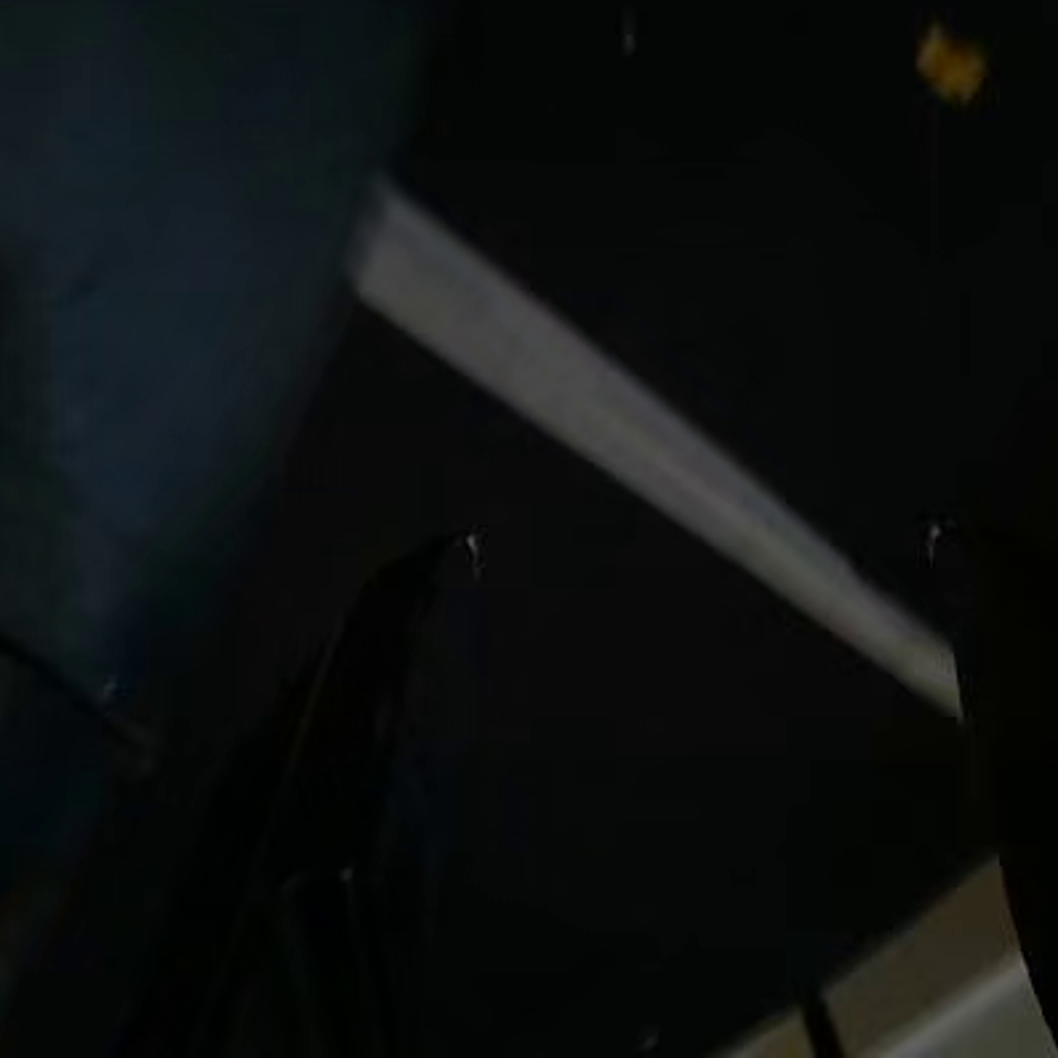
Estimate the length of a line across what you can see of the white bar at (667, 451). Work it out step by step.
Actual span: about 5.0 cm
Edge pixels: (635, 493), (689, 424)
Span in pixels = sqrt((689 - 635)^2 + (493 - 424)^2) = 88 px
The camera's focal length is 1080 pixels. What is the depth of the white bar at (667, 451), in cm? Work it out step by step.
Distance from the camera = focal length * actual span / span in pixels = 1080 * 5.0 / 88 = 61.4 cm
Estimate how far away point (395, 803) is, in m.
0.074
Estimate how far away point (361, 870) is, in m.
0.068
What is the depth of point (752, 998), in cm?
84.4
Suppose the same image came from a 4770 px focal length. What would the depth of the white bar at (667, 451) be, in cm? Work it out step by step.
Distance from the camera = focal length * actual span / span in pixels = 4770 * 5.0 / 88 = 271.0 cm
